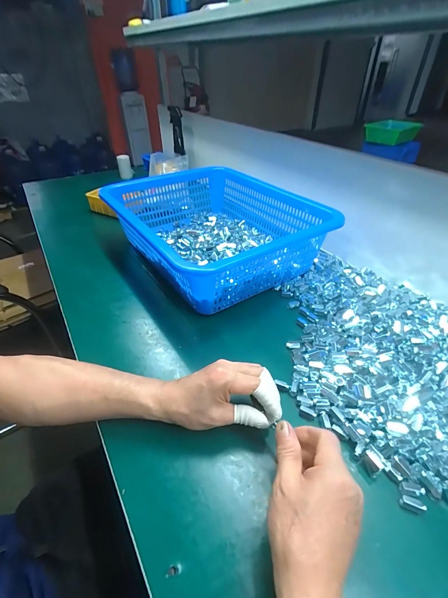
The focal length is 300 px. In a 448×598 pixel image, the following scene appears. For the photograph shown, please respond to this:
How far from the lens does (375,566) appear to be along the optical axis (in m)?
0.269

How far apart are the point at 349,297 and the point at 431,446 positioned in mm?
272

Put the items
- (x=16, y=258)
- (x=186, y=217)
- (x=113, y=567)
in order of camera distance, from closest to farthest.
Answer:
(x=113, y=567) → (x=186, y=217) → (x=16, y=258)

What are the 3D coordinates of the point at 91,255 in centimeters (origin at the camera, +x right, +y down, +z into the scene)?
(-32.2, -10.6, 72.2)

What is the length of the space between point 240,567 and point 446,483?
0.747 ft

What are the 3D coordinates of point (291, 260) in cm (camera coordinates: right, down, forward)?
(12.9, -7.4, 57.0)

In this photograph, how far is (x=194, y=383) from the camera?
338 mm

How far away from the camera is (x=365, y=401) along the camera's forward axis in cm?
37.8

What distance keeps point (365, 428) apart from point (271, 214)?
544 mm

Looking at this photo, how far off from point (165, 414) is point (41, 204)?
0.952 m

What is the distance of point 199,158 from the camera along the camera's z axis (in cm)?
100.4

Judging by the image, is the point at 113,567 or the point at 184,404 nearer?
the point at 184,404

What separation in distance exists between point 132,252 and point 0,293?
0.475 m

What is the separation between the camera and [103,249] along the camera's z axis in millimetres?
740

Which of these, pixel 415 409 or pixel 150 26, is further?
pixel 150 26

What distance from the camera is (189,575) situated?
0.265 meters

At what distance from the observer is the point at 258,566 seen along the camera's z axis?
0.271m

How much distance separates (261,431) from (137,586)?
0.267 m

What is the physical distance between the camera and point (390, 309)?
0.482 metres

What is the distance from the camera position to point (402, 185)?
0.575m

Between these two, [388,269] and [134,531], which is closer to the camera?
[134,531]

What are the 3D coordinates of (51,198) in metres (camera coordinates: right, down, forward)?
(-0.593, -0.346, 1.020)

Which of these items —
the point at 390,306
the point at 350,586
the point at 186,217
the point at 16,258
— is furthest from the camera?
the point at 16,258
